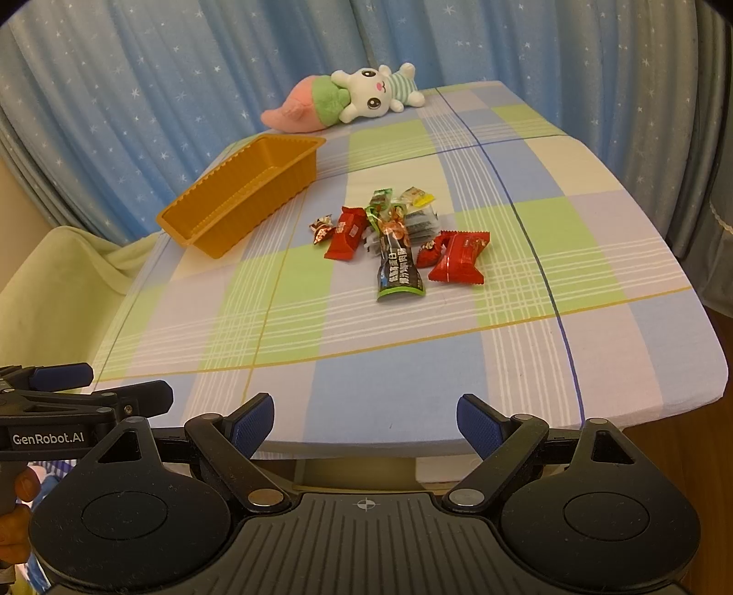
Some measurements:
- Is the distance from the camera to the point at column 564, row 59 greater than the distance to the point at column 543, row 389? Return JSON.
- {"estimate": true}
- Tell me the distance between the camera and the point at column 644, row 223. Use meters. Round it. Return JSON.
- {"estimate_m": 0.29}
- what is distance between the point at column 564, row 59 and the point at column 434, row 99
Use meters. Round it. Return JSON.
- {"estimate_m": 0.48}
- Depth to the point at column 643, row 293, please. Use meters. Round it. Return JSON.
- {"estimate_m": 0.24}
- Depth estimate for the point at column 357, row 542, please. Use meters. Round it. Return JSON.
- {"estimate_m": 0.05}
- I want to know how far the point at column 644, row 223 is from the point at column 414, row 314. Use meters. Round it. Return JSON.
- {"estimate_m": 0.30}
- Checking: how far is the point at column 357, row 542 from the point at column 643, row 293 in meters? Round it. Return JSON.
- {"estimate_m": 0.33}
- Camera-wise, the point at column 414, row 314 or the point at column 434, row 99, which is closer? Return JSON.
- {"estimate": "point at column 414, row 314"}
